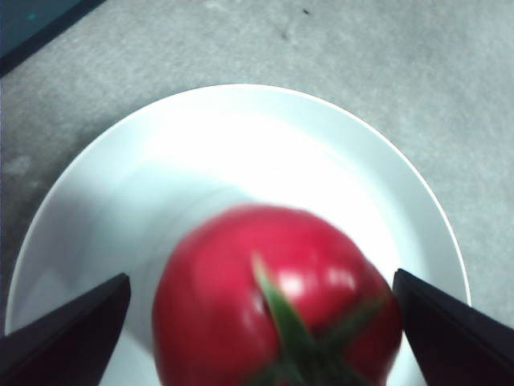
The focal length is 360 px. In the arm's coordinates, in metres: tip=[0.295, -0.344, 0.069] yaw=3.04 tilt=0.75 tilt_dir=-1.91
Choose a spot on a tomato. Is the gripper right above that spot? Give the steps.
Tomato: pixel (264, 321)
Where the gripper would land: (265, 281)
Offset right in the image ≈ -0.008 m
Offset up in the image ≈ -0.014 m
Image right, in the arm's axes = (cos(yaw), sin(yaw)) = (cos(3.04), sin(3.04)) = (-0.995, 0.101)
Image up, in the arm's axes = (-sin(yaw), cos(yaw)) = (-0.101, -0.995)
Move = offset right * image right + offset up * image up = -0.008 * (-0.995, 0.101) + (-0.014) * (-0.101, -0.995) = (0.009, 0.013) m
New position = tip + move = (0.295, -0.344) + (0.009, 0.013) = (0.304, -0.331) m
Distance to move = sqrt(0.009^2 + 0.013^2) = 0.016 m
Lined up (within 0.02 m)? 0.016 < 0.02, so yes
